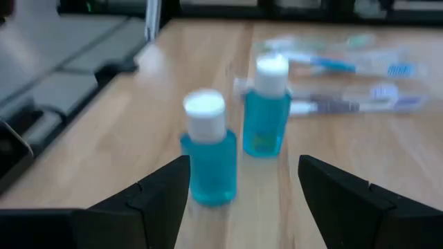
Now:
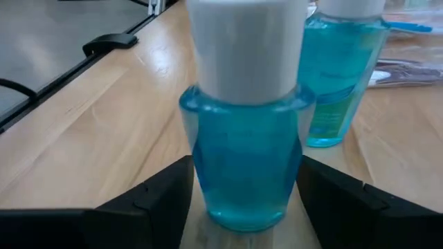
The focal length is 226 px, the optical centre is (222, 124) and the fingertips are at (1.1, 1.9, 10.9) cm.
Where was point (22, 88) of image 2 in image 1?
[57, 111]
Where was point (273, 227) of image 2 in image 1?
[229, 202]
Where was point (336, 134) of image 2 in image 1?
[272, 151]
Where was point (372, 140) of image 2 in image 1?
[296, 154]
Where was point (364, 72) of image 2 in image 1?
[280, 120]
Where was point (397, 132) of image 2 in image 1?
[313, 148]
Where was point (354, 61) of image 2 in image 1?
[273, 115]
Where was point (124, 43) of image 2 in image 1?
[126, 69]
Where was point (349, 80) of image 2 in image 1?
[272, 124]
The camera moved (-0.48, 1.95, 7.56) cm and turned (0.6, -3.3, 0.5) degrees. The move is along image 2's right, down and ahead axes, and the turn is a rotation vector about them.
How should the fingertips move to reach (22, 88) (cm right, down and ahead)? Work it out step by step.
Match in image 1: (57, 111)
Lens distortion: small
With the camera's turn undone = (57, 111) rotated by (-0.6, 3.3, -0.5) degrees = (76, 115)
Disparity in x = 76 - 22 = 54 px
Pixels from centre = 76 - 222 = -146 px
Depth = (focal length * move right - pixels from centre * move ahead) / disparity = (226 * (-0.48) - (-146) * 7.56) / 54 = (-108.48 - (-1103.76)) / 54 = 995.28 / 54 = 18.4 cm
Right of the camera ≈ -16.5 cm
Down from the camera ≈ -3.0 cm
From the fingertips = (right, down, depth) - fingertips = (-16.5, -3.0, 18.4) - (1.1, 1.9, 10.9) = (-17.6, -4.9, 7.5) cm
Is that point where the fingertips would close? no
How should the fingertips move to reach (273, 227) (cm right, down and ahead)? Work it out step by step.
Match in image 1: (229, 202)
Lens distortion: small
With the camera's turn undone = (229, 202) rotated by (-0.6, 3.3, -0.5) degrees = (243, 205)
Disparity in x = 243 - 273 = -30 px
Pixels from centre = 243 - 222 = 21 px
Depth = (focal length * move right - pixels from centre * move ahead) / disparity = (226 * (-0.48) - 21 * 7.56) / (-30) = (-108.48 - 158.76) / (-30) = -267.24 / (-30) = 8.9 cm
Right of the camera = (x - centre x) * depth / focal length = (273 - 222) * 8.9 / 226 = 2.0 cm
Down from the camera = (y - centre y) * depth / focal length = (227 - 124) * 8.9 / 226 = 4.1 cm
From the fingertips = (right, down, depth) - fingertips = (2.0, 4.1, 8.9) - (1.1, 1.9, 10.9) = (0.9, 2.2, -2.0) cm
Is that point where the fingertips would close? maybe
